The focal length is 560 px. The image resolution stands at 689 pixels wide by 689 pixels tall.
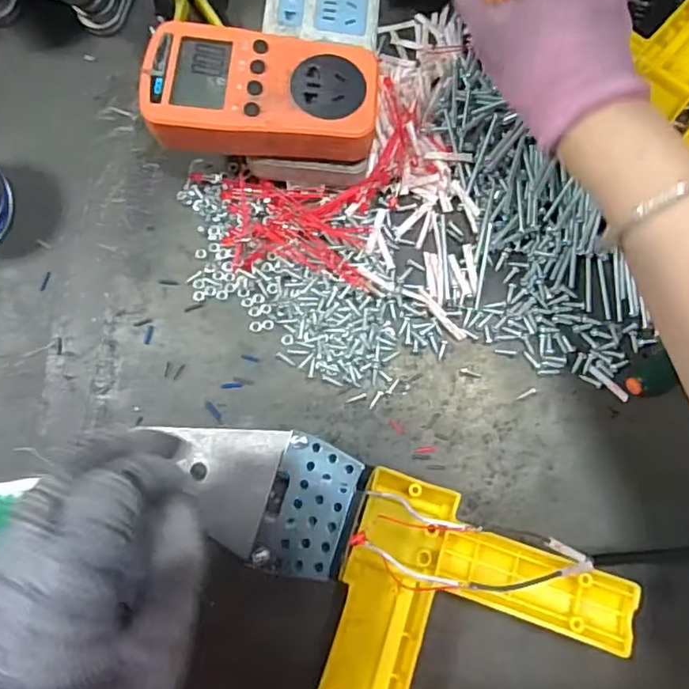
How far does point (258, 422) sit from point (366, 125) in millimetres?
186

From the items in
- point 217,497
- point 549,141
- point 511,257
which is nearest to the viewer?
point 549,141

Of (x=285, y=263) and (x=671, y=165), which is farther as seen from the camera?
(x=285, y=263)

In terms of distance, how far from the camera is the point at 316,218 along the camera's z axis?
0.357 m

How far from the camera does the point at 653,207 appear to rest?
0.744ft

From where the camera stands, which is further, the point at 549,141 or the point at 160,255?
the point at 160,255

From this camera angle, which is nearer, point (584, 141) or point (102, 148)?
point (584, 141)

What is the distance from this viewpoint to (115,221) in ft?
1.219

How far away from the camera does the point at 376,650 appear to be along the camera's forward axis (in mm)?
322

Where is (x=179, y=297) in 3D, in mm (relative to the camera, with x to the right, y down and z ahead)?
(-101, -33, 361)

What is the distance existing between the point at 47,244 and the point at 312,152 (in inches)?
7.18

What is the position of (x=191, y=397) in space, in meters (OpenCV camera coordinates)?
(-0.090, 0.028, 0.352)

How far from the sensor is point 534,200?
0.349m

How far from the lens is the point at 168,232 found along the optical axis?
368mm

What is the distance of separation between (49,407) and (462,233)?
273 millimetres

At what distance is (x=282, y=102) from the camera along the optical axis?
301 millimetres

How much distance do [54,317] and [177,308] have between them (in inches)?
2.94

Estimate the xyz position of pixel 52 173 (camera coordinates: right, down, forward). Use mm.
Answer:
(-191, -117, 377)

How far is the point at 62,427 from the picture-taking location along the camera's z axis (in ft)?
1.148

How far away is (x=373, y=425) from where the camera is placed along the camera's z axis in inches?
13.69

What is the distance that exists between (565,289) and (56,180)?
0.342 m

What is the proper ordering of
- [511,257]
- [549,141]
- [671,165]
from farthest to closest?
[511,257] > [549,141] > [671,165]

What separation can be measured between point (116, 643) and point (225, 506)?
0.372ft
